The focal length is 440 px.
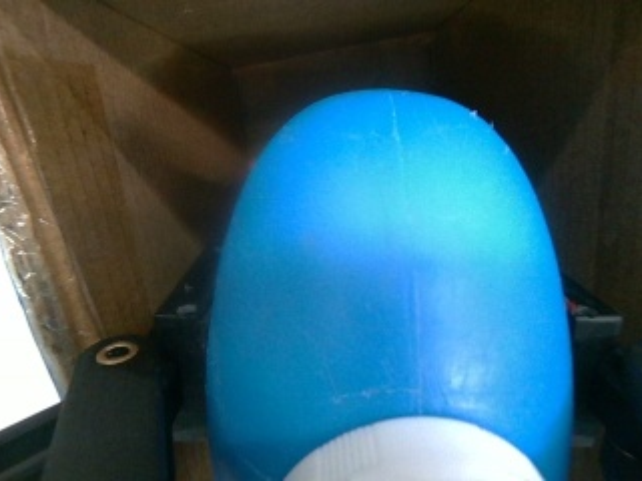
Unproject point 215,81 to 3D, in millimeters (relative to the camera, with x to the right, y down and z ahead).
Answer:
(-43, -65, 178)

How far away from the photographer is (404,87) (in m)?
0.210

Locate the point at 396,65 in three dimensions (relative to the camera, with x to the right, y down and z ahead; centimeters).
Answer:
(3.6, -8.4, 20.7)

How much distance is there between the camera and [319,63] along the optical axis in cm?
20.7

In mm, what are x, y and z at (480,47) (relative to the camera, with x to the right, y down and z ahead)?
(54, -66, 148)

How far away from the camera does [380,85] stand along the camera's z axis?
0.689 feet

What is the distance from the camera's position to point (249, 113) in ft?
0.694

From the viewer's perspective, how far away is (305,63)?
20.7cm

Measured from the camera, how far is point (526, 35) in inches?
4.66

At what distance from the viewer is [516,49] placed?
0.125 m

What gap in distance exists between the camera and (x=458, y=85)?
0.575ft

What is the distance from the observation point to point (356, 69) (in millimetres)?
208
